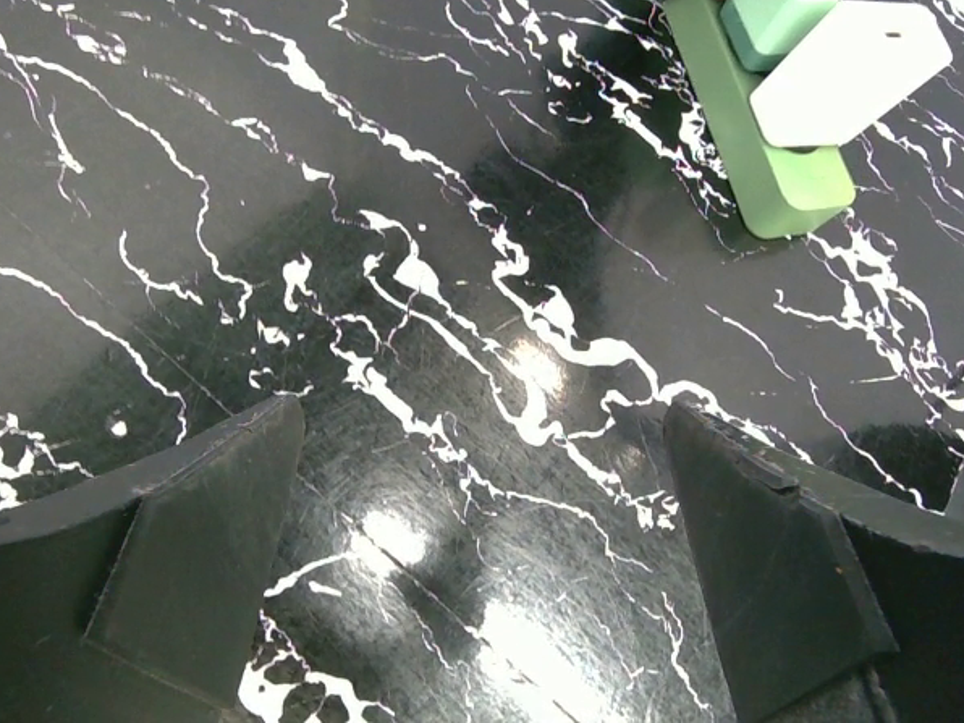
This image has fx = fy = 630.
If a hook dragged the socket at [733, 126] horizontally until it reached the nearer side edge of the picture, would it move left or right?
right

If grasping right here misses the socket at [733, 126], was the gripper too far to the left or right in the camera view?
left

